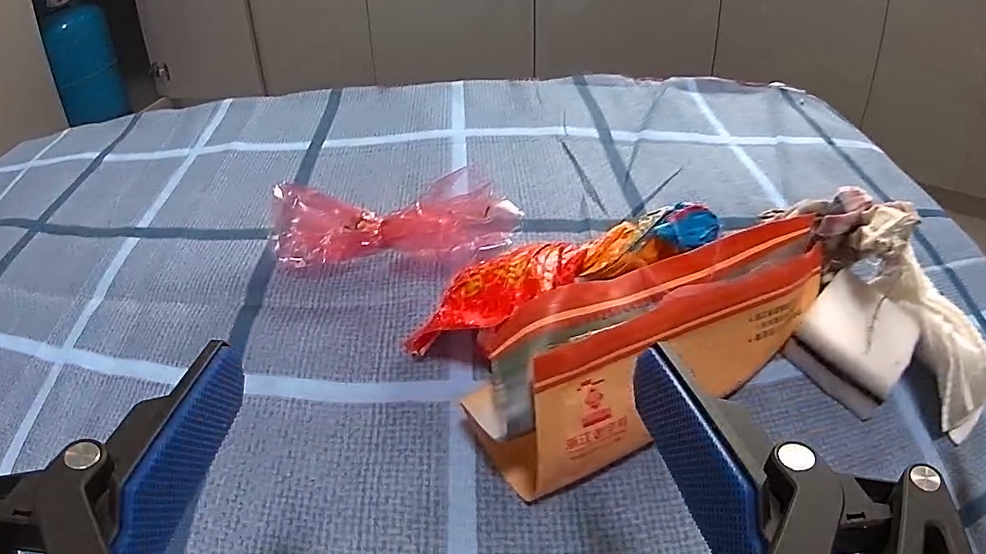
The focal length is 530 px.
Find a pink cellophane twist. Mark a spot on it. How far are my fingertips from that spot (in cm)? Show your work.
Where the fingertips would meet: pixel (435, 343), depth ≈ 13.1 cm
Pink cellophane twist: pixel (461, 216), depth ≈ 24.7 cm
Ahead = object depth - fingertip depth = 24.7 - 13.1 = 11.6 cm
Right of the fingertips ≈ 1.2 cm
Down from the fingertips ≈ -3.0 cm
Total distance = √(ahead² + right² + down²) = √(11.6² + 1.2² + (-3.0)²) = 12.0 cm
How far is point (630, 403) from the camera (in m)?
0.158
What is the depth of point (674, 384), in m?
0.090
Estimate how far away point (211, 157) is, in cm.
37.7
